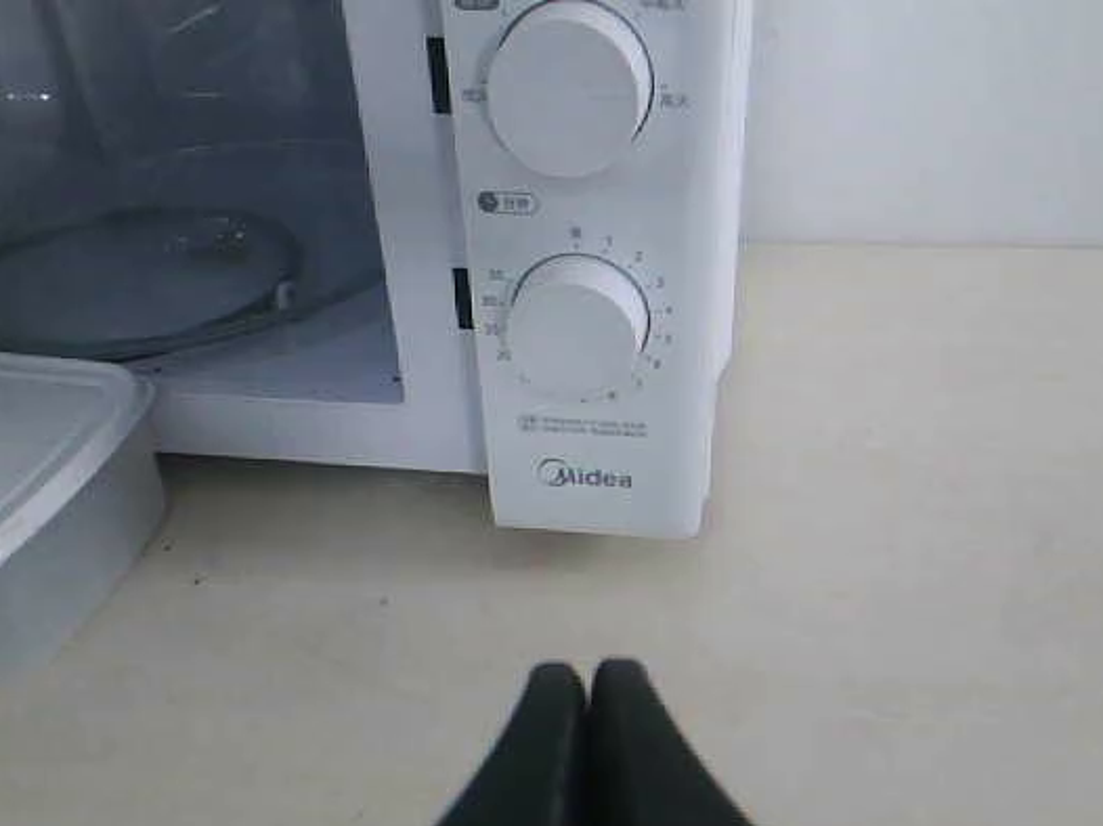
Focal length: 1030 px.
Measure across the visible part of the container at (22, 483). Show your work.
Real span ≈ 11.5 cm
Edge pixels: (46, 359), (46, 655)
Span in pixels = 655 - 359 = 296 px
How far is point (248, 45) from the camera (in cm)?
53.0
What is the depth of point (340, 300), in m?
0.48
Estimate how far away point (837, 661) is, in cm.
35.4
